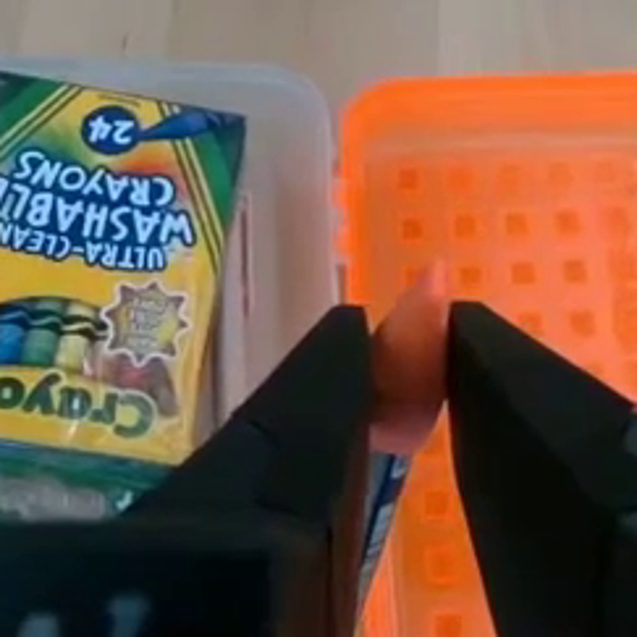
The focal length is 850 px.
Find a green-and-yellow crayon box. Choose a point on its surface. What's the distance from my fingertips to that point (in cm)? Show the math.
Where the fingertips would meet: at (412, 358), depth ~ 10.9 cm
Green-and-yellow crayon box: at (51, 357), depth ~ 20.4 cm
Forward = object depth - fingertip depth = 20.4 - 10.9 = 9.5 cm
Right of the fingertips ~ -7.8 cm
Down from the fingertips ~ 1.6 cm
Total distance = sqrt(forward**2 + right**2 + down**2) = sqrt(9.5**2 + (-7.8)**2 + 1.6**2) = 12.4 cm
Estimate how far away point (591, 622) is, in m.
0.065
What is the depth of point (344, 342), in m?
0.096
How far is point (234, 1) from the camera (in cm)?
29.8
